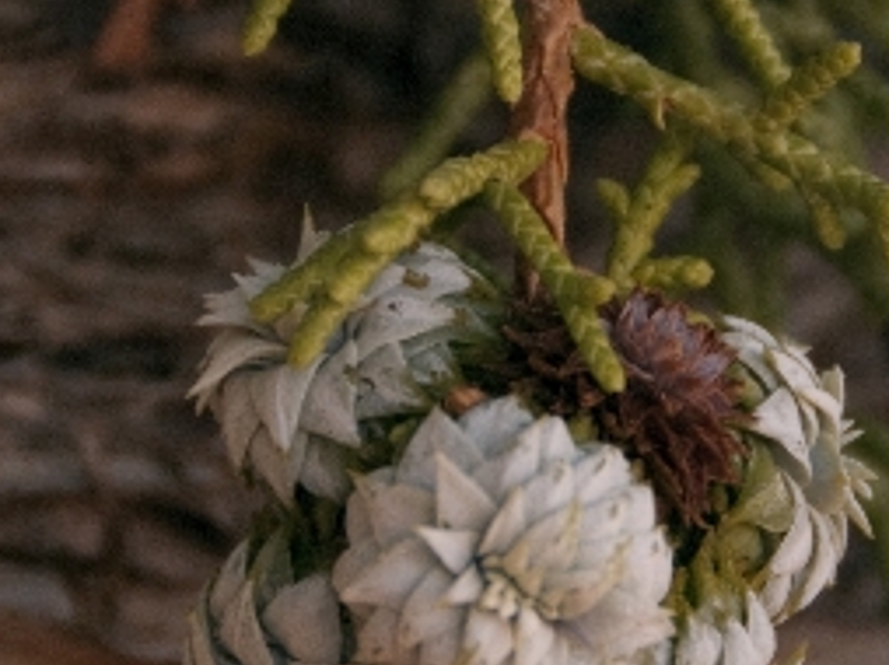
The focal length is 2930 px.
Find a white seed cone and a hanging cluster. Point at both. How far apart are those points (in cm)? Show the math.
White seed cone: at (505, 568), depth ≈ 7.0 cm
Hanging cluster: at (516, 561), depth ≈ 7.0 cm
Difference across the image ≈ 0.0 cm
Depth difference = 7.0 - 7.0 = 0.0 cm
Distance = √(difference across the image² + depth difference²) = √(0.0² + 0.0²) = 0.0 cm
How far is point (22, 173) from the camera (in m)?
0.107
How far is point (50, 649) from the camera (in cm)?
9.7
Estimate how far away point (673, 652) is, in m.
0.074
